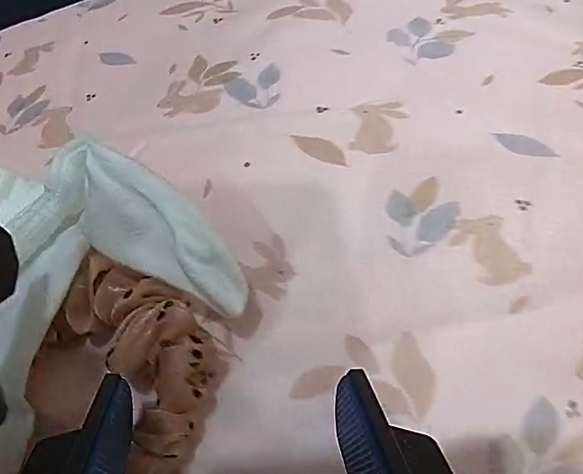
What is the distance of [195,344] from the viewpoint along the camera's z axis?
13.1 centimetres

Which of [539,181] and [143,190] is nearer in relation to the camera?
[143,190]

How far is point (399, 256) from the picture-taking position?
0.150 metres

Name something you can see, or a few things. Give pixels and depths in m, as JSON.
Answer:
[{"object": "peach dotted scrunchie", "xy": [153, 340], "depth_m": 0.125}, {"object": "socks", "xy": [140, 214], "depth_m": 0.131}]

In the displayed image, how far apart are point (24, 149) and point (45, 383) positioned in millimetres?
100

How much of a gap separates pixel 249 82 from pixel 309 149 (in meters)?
0.041

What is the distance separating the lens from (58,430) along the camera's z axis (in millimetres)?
133

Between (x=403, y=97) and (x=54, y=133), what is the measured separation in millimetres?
131

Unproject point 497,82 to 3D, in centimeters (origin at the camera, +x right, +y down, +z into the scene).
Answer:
(7.4, -5.4, 18.4)

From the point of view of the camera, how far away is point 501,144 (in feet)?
0.550

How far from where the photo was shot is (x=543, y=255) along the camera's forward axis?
5.66 inches

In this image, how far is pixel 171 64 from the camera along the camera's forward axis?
0.213m

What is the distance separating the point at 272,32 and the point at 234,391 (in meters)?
0.144

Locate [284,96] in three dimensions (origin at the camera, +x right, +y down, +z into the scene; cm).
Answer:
(-0.2, -4.9, 19.2)

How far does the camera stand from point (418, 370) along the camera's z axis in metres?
0.132

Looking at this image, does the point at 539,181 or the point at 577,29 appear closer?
the point at 539,181

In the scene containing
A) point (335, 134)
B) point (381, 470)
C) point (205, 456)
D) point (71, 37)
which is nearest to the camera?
point (381, 470)

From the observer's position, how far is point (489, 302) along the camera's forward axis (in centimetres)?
13.9
